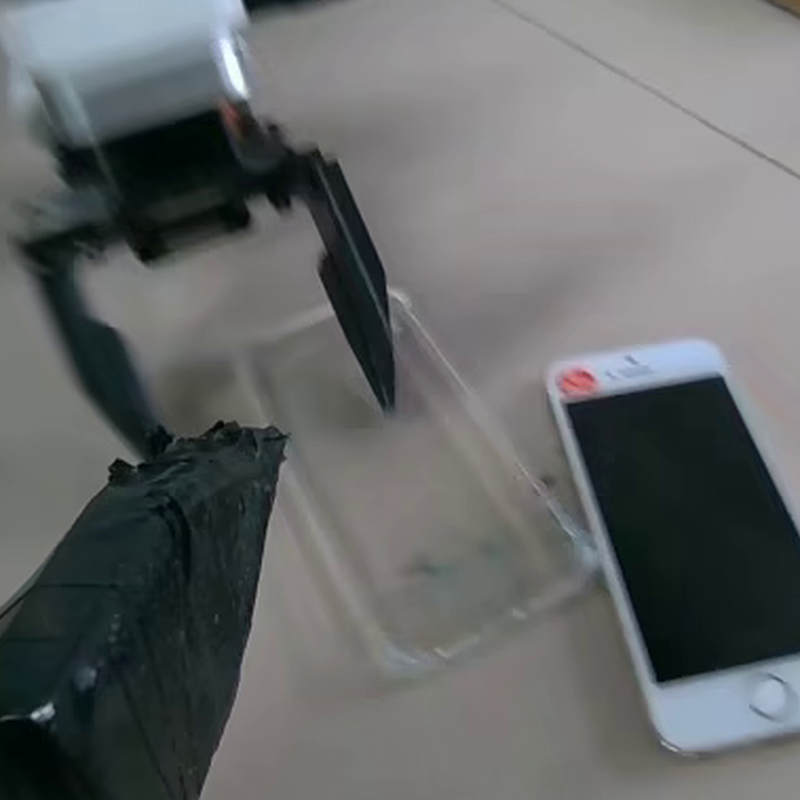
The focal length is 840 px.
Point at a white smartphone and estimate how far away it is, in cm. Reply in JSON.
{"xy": [710, 539], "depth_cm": 21.8}
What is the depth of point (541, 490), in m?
0.234
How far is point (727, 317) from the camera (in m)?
0.270
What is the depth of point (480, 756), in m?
0.191
